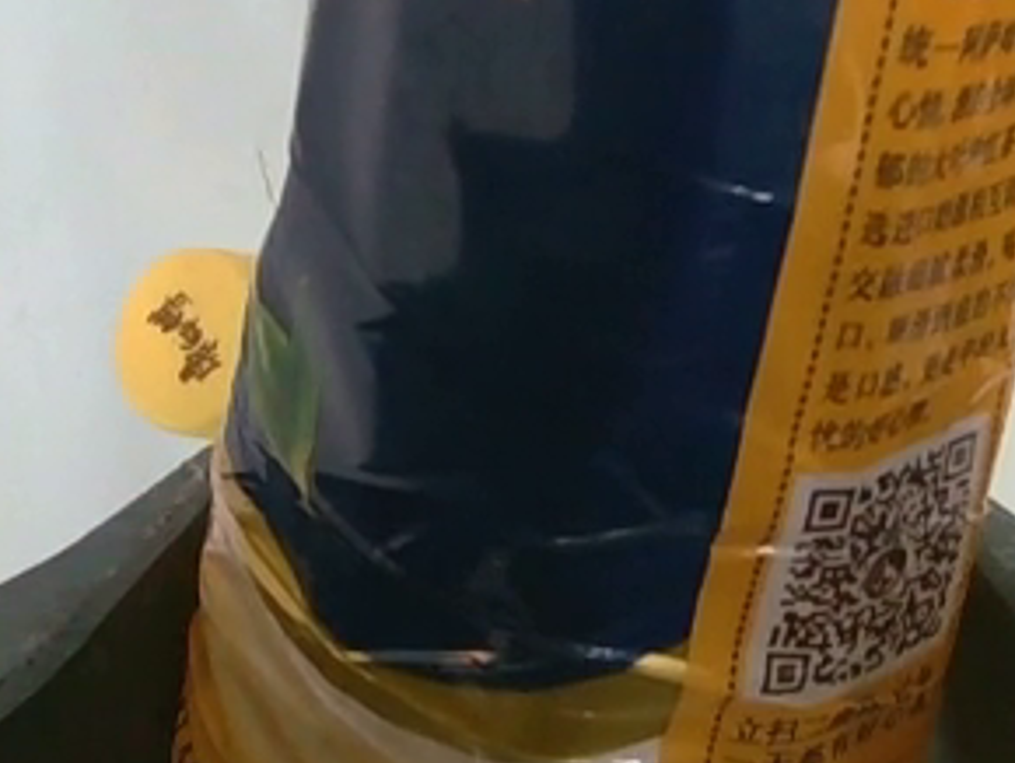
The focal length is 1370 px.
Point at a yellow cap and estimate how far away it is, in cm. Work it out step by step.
Location: (176, 348)
Edge pixels: (160, 426), (197, 251)
Apparent span = √((197 - 160)² + (426 - 251)²) = 179 px
Actual span ≈ 2.8 cm
Depth = focal length · actual span / apparent span = 1370 · 2.8 / 179 = 21.4 cm
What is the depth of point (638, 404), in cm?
8.6
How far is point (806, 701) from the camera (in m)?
0.095
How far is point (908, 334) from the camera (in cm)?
8.5
